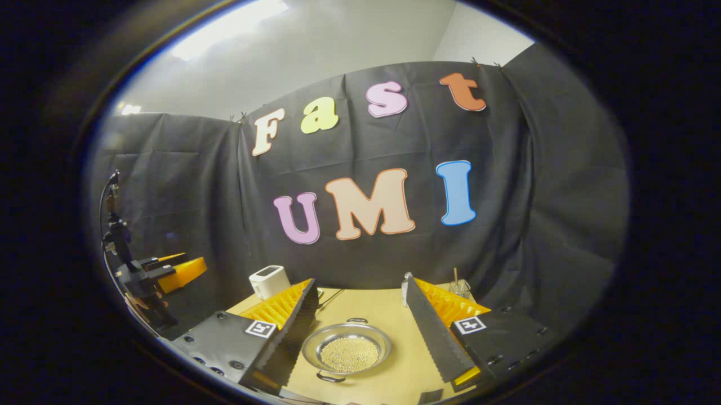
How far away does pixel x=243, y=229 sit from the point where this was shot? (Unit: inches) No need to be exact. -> Somewhere near 41 in.
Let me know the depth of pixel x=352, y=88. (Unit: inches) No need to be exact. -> 32 in or so.
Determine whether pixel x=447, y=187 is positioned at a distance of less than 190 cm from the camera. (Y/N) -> Y
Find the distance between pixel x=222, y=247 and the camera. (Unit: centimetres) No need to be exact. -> I'd estimate 88 cm.
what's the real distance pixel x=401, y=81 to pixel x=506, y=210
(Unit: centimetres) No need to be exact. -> Just about 94 cm.
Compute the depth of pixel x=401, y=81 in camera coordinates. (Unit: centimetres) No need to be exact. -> Roughly 75 cm from the viewpoint.
